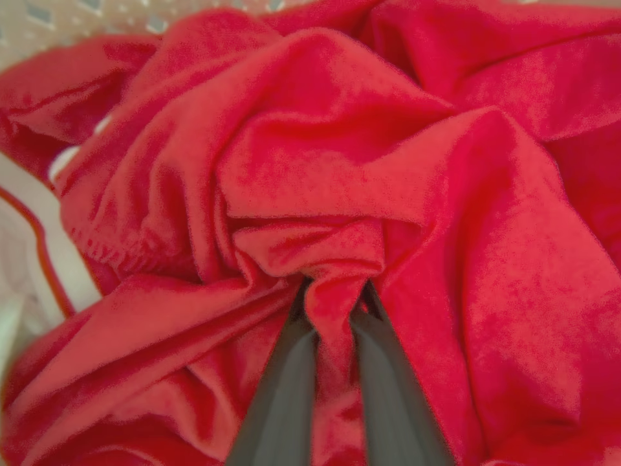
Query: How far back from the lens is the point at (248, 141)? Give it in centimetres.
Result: about 8.7 centimetres
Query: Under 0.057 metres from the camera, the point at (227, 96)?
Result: no
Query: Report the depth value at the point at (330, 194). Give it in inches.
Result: about 3.3 inches
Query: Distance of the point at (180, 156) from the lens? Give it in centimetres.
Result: about 8.3 centimetres
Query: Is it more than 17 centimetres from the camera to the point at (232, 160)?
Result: no
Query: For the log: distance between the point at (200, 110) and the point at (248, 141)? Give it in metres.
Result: about 0.014 metres
